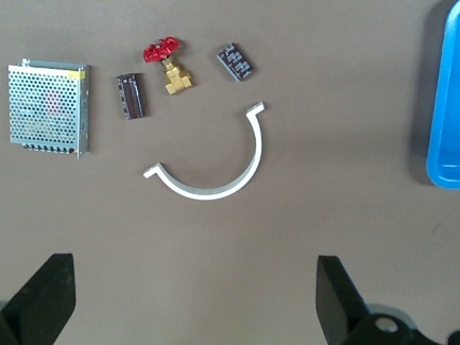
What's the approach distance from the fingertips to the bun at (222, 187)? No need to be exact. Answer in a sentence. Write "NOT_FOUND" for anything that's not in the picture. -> NOT_FOUND
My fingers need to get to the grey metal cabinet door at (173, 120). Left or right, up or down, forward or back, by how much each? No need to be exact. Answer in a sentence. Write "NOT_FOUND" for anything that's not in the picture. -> NOT_FOUND
